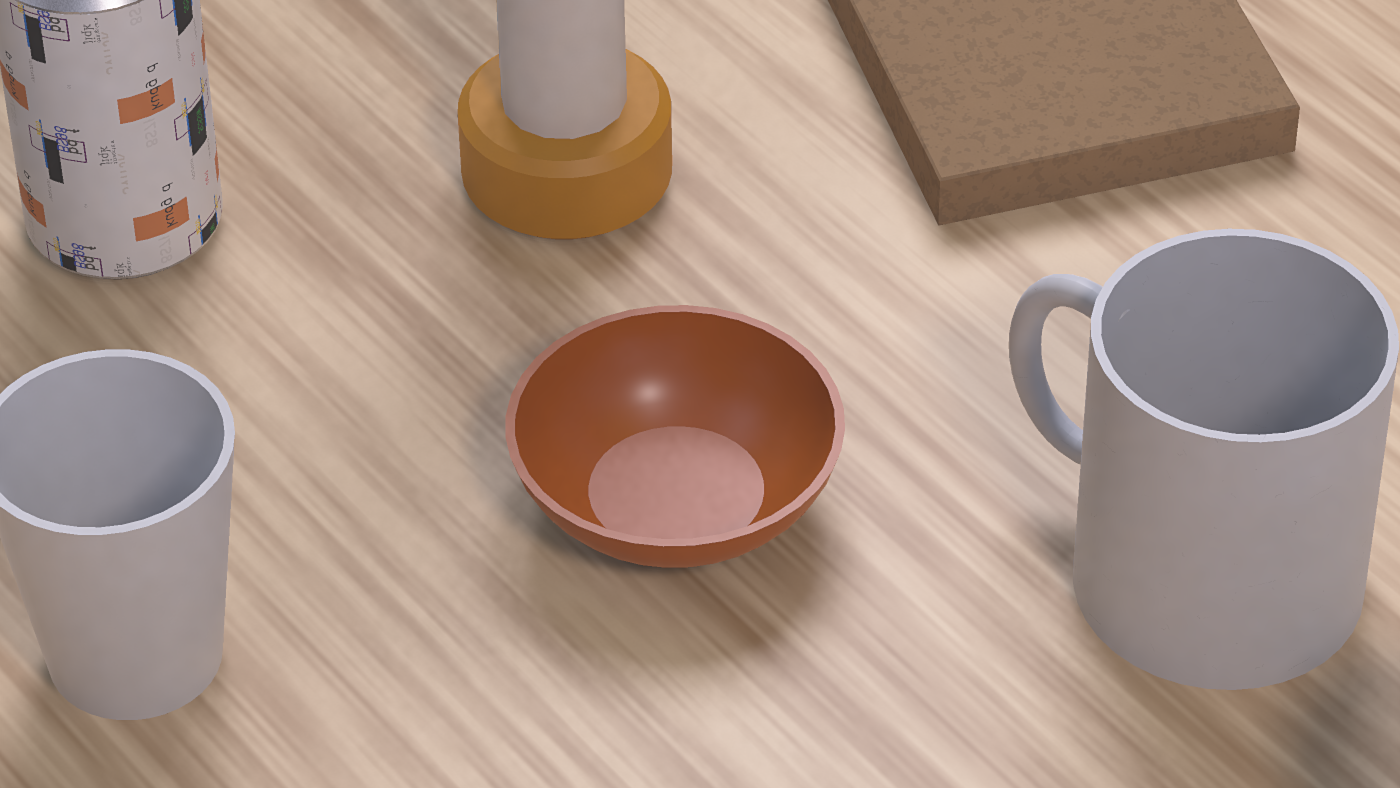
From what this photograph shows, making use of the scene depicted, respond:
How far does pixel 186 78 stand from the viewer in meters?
1.435

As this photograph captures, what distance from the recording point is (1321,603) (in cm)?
133.3

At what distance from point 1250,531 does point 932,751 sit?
117mm

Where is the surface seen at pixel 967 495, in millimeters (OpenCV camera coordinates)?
(84, 32, 1406)

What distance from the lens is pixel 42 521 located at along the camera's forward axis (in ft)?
4.179

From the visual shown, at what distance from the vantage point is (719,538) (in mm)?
1348

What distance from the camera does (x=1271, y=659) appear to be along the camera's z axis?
1340 millimetres

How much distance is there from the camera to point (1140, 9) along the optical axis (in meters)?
1.540

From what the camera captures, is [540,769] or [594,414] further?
[594,414]

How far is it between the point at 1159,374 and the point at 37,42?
36.6cm

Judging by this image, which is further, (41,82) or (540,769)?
(41,82)

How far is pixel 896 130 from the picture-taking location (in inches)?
59.90

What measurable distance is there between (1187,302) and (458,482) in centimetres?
23.8

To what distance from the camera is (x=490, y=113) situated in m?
1.484

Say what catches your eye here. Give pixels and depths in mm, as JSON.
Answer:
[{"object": "cup", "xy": [133, 581], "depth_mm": 1290}]

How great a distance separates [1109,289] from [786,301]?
17.7 cm

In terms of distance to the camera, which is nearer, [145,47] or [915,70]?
[145,47]

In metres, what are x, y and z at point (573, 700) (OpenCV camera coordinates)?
(-0.038, 0.092, 1.347)
